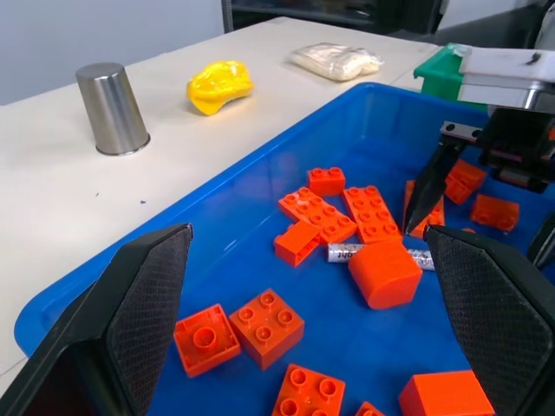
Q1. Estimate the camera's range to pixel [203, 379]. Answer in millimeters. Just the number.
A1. 188

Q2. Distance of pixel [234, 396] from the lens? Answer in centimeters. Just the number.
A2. 18

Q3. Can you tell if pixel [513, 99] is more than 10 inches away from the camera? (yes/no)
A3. No.

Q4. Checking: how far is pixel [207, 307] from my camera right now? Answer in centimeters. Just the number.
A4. 22

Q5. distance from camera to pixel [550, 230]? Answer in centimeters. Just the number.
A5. 19

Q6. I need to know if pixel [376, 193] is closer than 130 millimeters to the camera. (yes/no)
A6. No.

